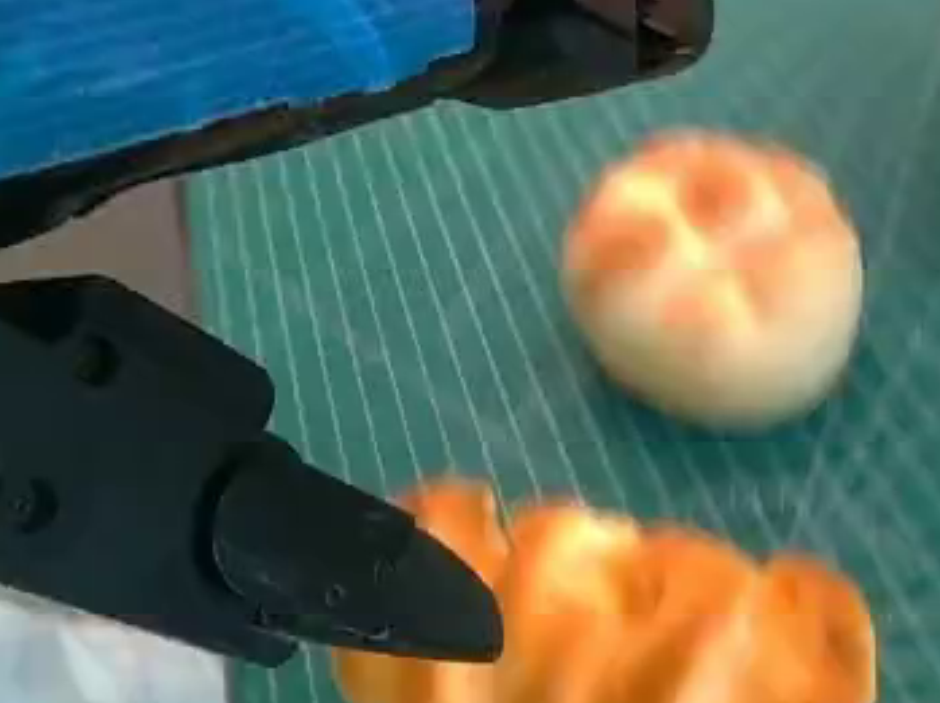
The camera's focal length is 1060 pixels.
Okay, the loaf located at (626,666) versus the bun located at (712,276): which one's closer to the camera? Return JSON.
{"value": "loaf"}
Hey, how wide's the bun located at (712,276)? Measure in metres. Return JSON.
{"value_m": 0.075}
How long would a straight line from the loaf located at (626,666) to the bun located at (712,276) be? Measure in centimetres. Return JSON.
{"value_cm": 10.2}
